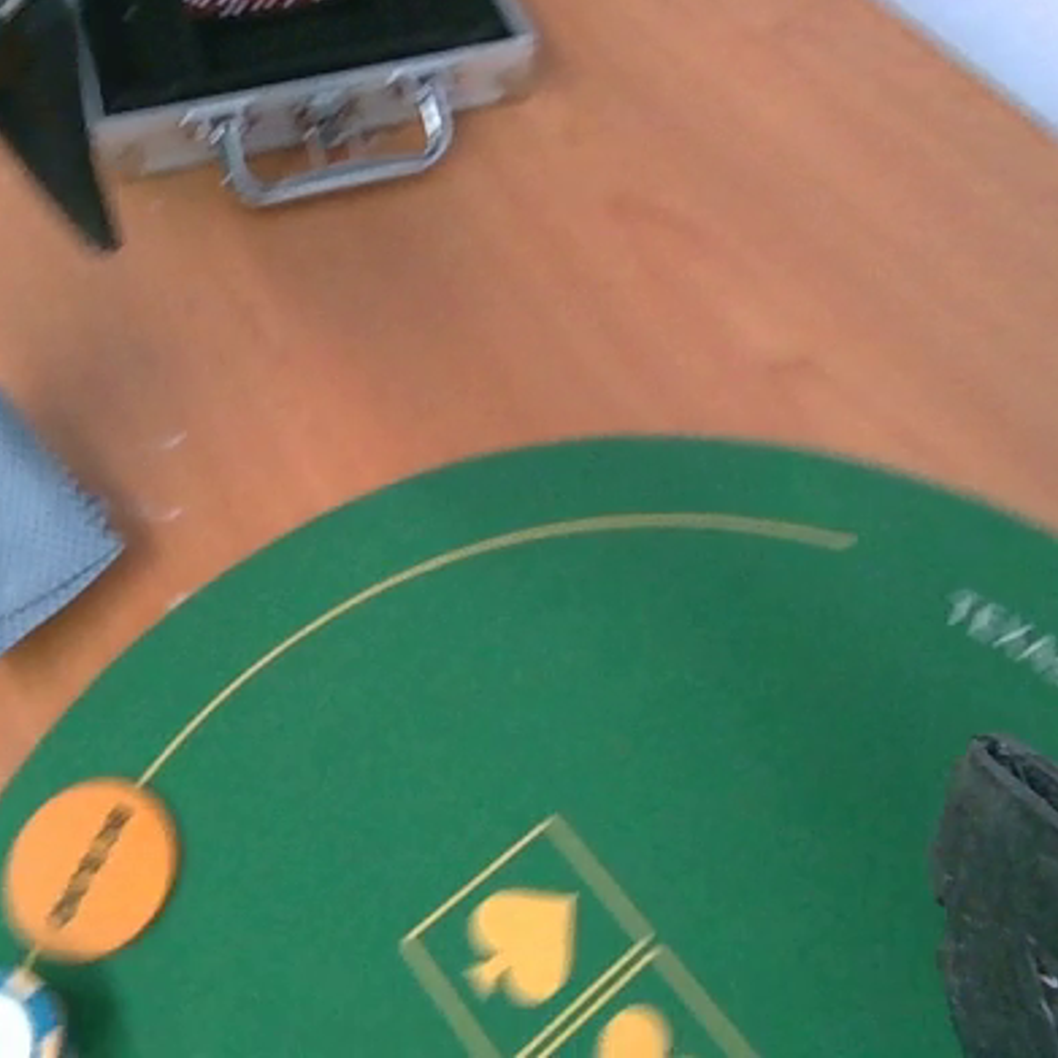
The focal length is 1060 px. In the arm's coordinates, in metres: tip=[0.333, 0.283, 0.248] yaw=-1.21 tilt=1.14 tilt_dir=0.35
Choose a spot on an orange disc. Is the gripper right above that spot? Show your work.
Orange disc: at (90, 869)
Spot straight below the gripper: (425, 1057)
Error right in the image ≈ -0.098 m
Error up in the image ≈ 0.046 m
Image right, in the arm's axes = (cos(yaw), sin(yaw)) = (cos(-1.21), sin(-1.21)) = (0.353, -0.936)
Image up, in the arm's axes = (-sin(yaw), cos(yaw)) = (0.936, 0.353)
Move = error right × image right + error up × image up = -0.098 × (0.353, -0.936) + 0.046 × (0.936, 0.353) = (0.008, 0.108) m
New position = tip + move = (0.333, 0.283) + (0.008, 0.108) = (0.341, 0.391) m
Distance to move = √(0.008² + 0.108²) = 0.108 m
Lined up (within 0.02 m)? 0.108 ≥ 0.02, so no
